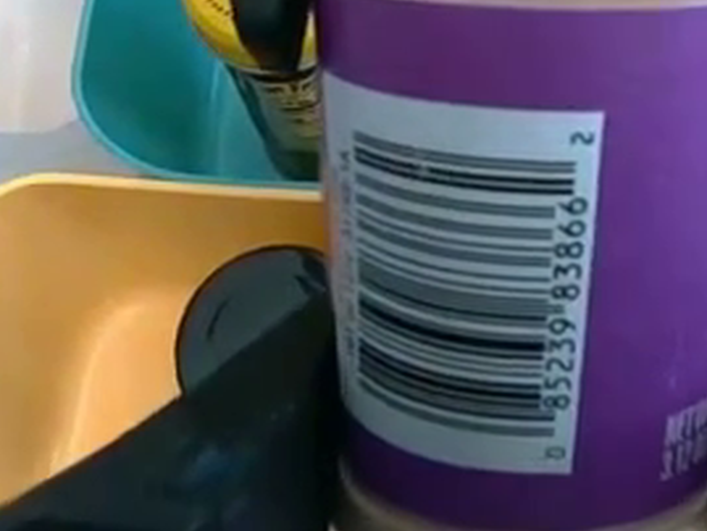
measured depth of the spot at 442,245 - 0.071 meters
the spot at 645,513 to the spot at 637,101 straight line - 0.040 meters
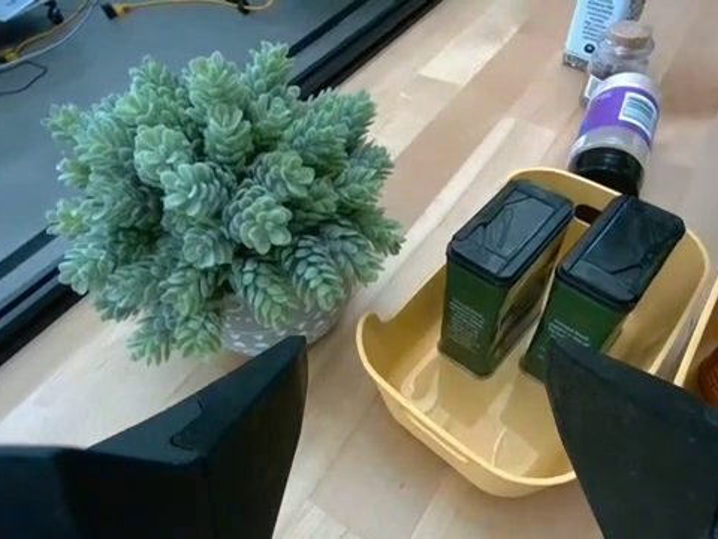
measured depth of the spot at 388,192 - 0.344 meters
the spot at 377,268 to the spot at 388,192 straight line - 0.152 meters
